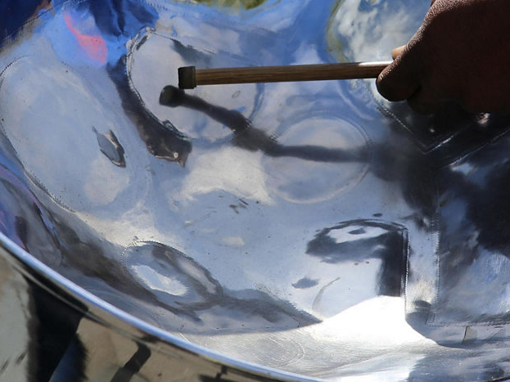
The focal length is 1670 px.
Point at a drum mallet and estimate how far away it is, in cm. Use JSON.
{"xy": [279, 73], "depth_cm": 103.1}
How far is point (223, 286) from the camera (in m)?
0.94
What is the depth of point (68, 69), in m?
1.02
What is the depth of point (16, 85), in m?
0.97
